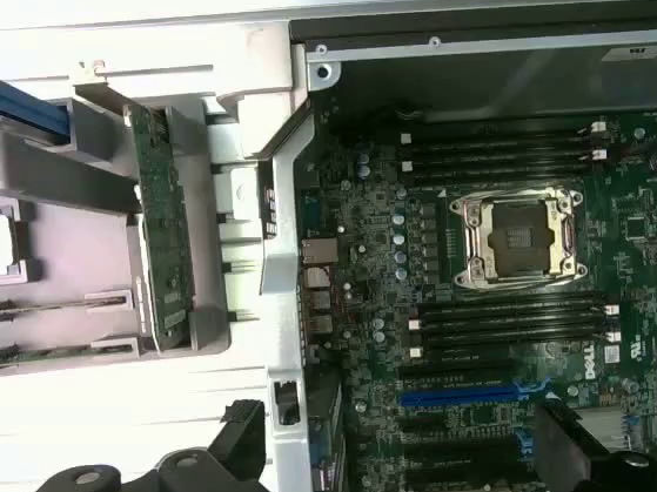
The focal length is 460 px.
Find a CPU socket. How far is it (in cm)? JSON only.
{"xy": [521, 247], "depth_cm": 35.1}
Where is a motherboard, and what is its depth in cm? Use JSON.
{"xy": [497, 267], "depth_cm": 35.2}
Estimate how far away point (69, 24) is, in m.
0.37
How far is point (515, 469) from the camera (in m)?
0.36
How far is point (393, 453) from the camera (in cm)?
35.7
